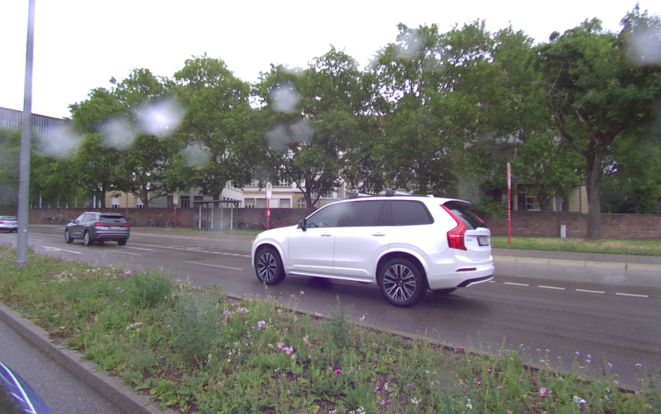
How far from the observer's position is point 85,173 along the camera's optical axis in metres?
39.1

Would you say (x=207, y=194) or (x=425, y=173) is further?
(x=207, y=194)

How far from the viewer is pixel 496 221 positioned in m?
5.18

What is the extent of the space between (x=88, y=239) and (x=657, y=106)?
25.2m

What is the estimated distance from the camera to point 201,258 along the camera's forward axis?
1347 cm

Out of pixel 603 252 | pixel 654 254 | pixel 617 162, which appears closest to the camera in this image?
pixel 654 254

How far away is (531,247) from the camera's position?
4.92 meters

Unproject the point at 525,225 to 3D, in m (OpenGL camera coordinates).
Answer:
(2.56, -0.23, -5.01)

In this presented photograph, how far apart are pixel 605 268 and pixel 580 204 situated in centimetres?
4262

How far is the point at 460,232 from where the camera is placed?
5352 millimetres

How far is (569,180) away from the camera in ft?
97.2

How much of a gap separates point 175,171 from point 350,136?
15.7 metres

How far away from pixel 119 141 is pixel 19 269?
107ft

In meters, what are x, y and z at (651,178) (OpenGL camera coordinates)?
(29.35, 2.56, -35.39)

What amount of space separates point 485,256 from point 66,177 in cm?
5110

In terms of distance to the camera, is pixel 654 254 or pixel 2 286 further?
pixel 654 254

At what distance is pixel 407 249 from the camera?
5.77 metres

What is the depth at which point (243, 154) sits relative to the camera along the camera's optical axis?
3338cm

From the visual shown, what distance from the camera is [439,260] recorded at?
213 inches

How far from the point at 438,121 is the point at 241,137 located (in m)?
17.3

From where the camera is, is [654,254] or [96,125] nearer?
[654,254]

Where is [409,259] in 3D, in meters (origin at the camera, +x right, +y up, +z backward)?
(1.19, -0.76, -5.71)

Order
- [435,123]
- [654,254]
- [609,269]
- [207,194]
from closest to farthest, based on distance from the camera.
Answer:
[609,269], [654,254], [435,123], [207,194]
